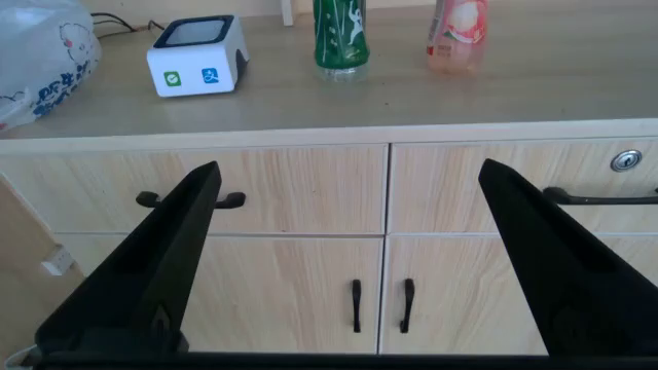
Report the depth value at the green-labelled bottle at column 340, row 35. A rough figure will do. -> 38 centimetres
How far from the pink-labelled bottle at column 459, row 35 is the green-labelled bottle at column 340, row 35? A rough figure will do. -> 14 centimetres
Who's farther from the camera here, pixel column 602, row 308 or pixel column 460, row 206? -> pixel column 460, row 206
At what distance from the camera does pixel column 499, row 281 appear? A rough figure will do. -> 47 centimetres
Along the viewing direction, how far away is the pink-labelled bottle at column 459, row 35? A rough figure will do. -> 39 centimetres
How far are pixel column 226, row 132 and pixel column 499, row 281 from each other? A rough figure will do. -> 42 centimetres
I want to know how far pixel column 272, row 138 is from the camera. A rough figure will do. -> 36 centimetres
